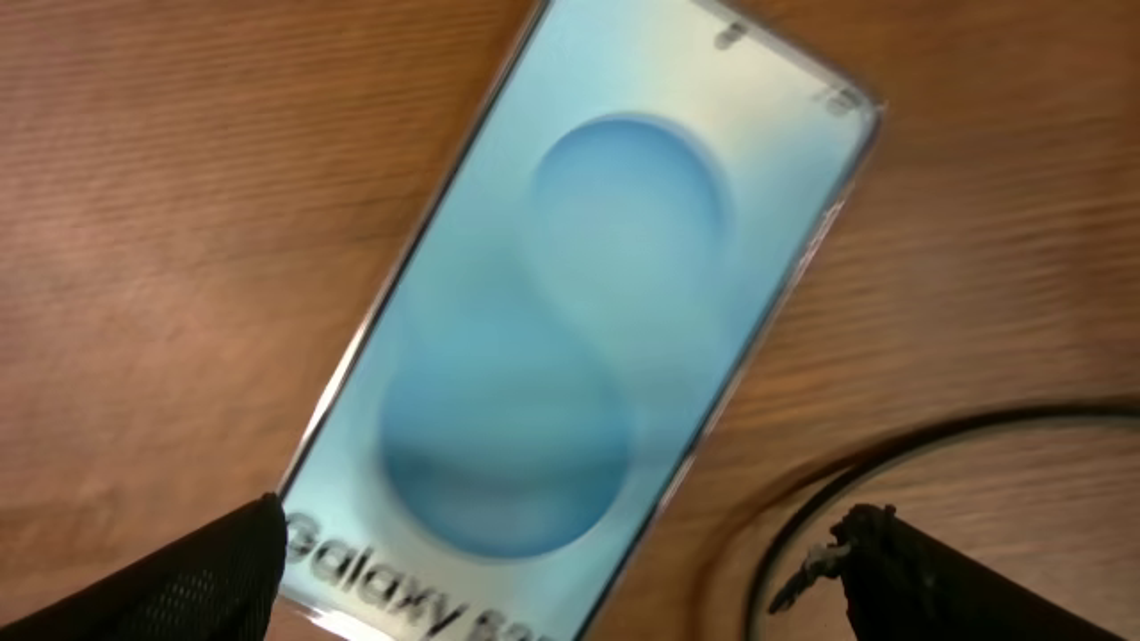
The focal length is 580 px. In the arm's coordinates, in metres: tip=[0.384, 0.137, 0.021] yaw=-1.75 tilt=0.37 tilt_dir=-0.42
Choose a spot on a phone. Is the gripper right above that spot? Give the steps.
Phone: at (631, 210)
Spot straight below the gripper: (553, 480)
Error right in the image ≈ 0.015 m
Error up in the image ≈ 0.056 m
Image right, in the arm's axes = (cos(yaw), sin(yaw)) = (cos(-1.75), sin(-1.75)) = (-0.178, -0.984)
Image up, in the arm's axes = (-sin(yaw), cos(yaw)) = (0.984, -0.178)
Move = error right * image right + error up * image up = 0.015 * (-0.178, -0.984) + 0.056 * (0.984, -0.178) = (0.052, -0.025) m
Goal = tip + move = (0.384, 0.137) + (0.052, -0.025) = (0.436, 0.112) m
Length of the move = sqrt(0.052^2 + (-0.025)^2) = 0.058 m
Lined up (within 0.02 m)? 0.058 >= 0.02, so no
